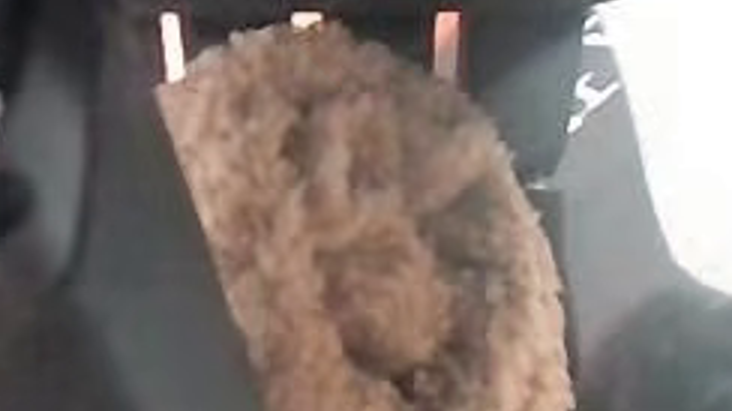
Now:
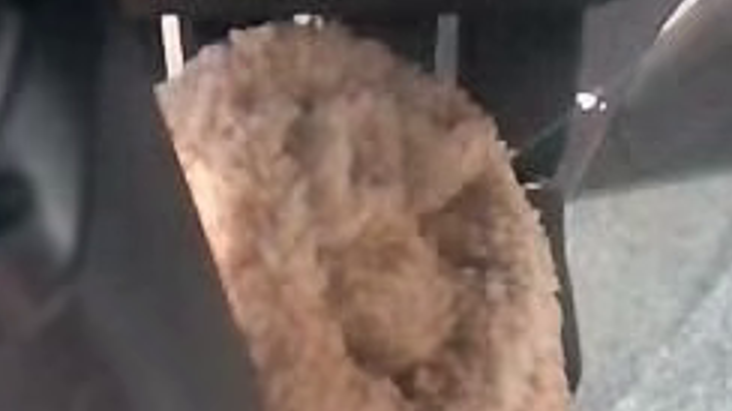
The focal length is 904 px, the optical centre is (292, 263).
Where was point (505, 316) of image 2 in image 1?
moved
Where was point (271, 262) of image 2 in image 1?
moved
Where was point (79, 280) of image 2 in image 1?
on the gripper
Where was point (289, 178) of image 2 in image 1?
moved
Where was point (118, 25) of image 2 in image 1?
on the gripper
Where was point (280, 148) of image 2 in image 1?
moved
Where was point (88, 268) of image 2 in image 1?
on the gripper
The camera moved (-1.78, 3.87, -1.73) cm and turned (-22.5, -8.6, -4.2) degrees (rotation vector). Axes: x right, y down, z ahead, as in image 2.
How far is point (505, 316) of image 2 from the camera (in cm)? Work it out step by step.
In image 1: it moved, so can't triangulate
Depth ≈ 10.2 cm
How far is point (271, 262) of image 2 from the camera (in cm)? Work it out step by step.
In image 1: it moved, so can't triangulate
Depth ≈ 9.2 cm
